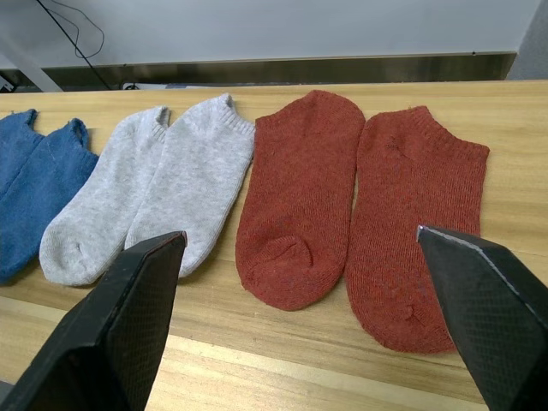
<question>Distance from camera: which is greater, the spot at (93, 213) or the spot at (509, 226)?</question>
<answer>The spot at (93, 213)</answer>
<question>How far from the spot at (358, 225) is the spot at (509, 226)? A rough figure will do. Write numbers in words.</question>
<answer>Ninety-seven millimetres</answer>
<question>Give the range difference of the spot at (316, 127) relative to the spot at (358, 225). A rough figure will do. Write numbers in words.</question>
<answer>Fifty-six millimetres</answer>
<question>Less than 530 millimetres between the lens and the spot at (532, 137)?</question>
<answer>Yes</answer>
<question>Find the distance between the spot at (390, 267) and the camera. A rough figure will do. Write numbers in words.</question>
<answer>Two hundred twelve millimetres</answer>
